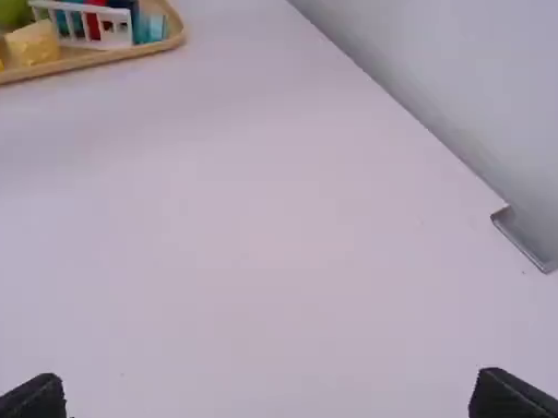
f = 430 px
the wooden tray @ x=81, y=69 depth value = 43.8 cm
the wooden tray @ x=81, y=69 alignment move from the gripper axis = 19.4 cm left, 3.9 cm up
